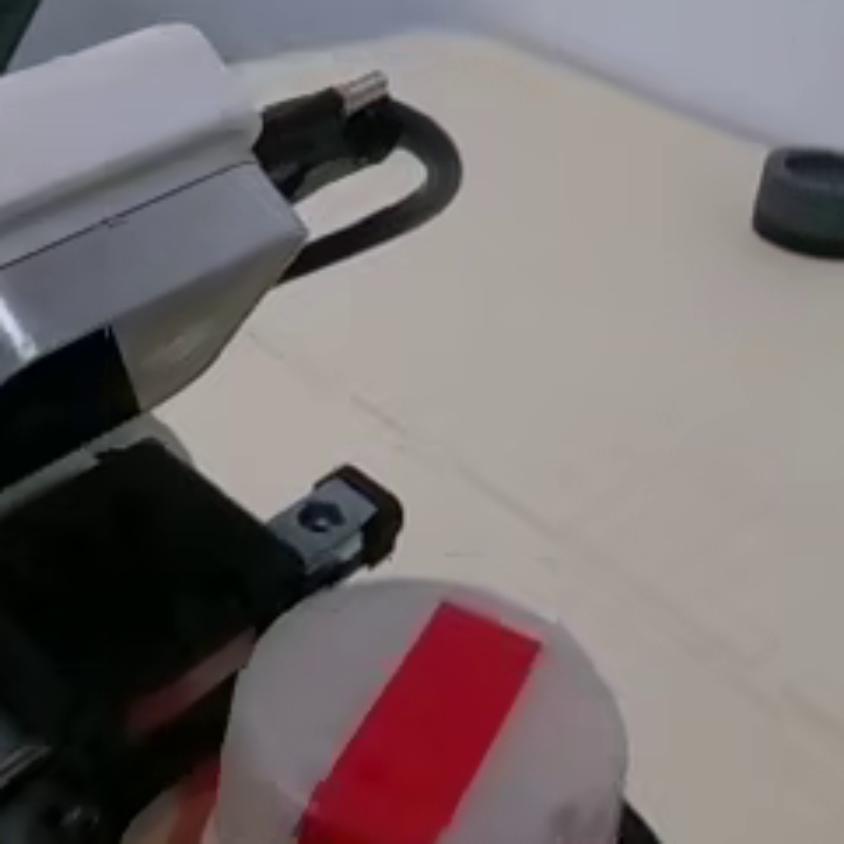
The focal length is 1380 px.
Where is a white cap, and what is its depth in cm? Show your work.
Location: (422, 789)
Opposite edges: (224, 749), (616, 827)
Apparent span = sqrt((616 - 224)^2 + (827 - 749)^2) = 400 px
True span ≈ 3.8 cm
Depth = focal length * true span / apparent span = 1380 * 3.8 / 400 = 13.1 cm
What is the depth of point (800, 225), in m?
0.620
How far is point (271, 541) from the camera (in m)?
0.183
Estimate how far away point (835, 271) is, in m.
0.617
